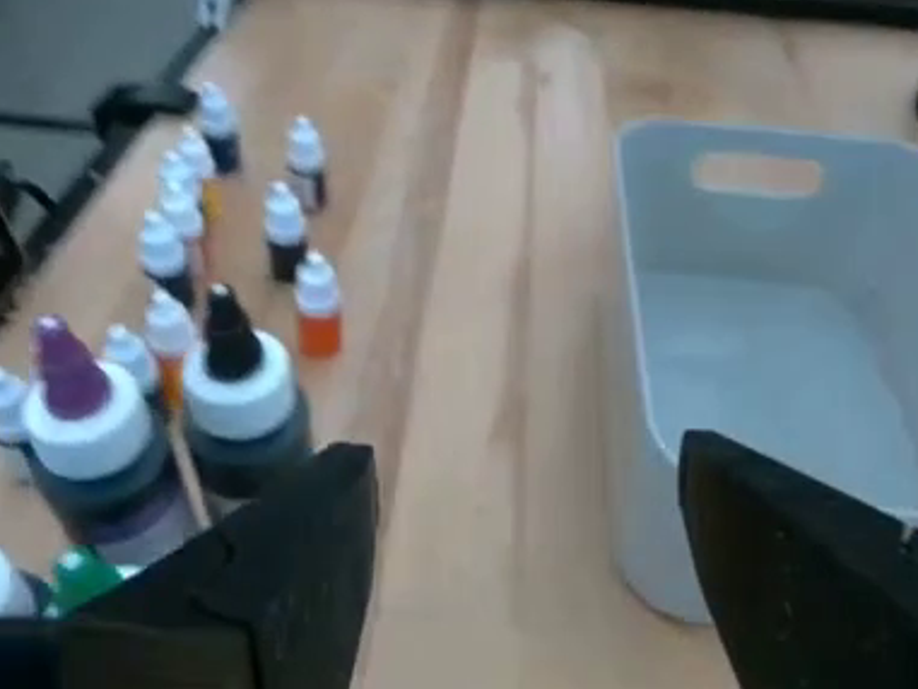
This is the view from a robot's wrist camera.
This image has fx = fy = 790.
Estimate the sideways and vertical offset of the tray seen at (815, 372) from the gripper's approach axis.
Right: 14.6 cm, down: 8.3 cm
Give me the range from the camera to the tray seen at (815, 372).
34.3 cm
